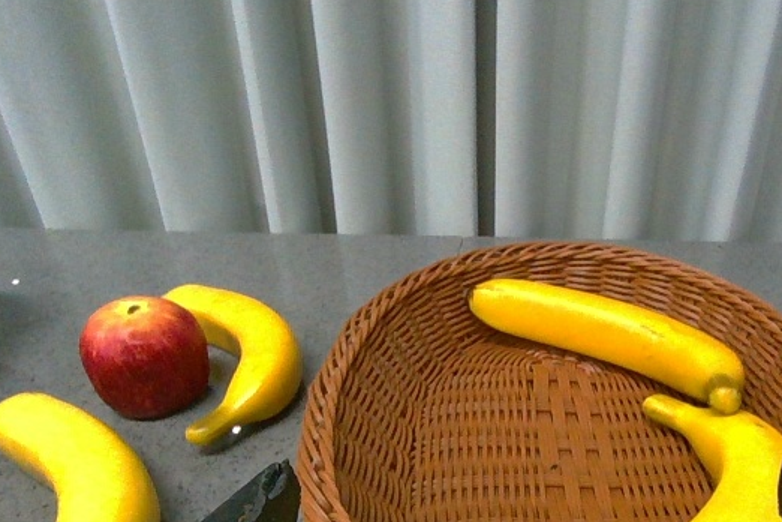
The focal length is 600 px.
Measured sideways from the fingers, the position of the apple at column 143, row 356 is 0.198 m left.
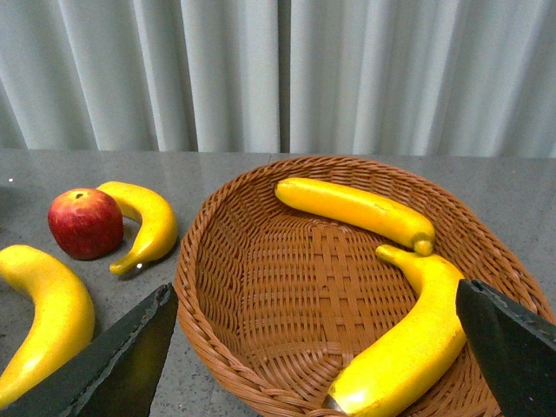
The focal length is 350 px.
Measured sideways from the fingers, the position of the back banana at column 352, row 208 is 0.070 m right.
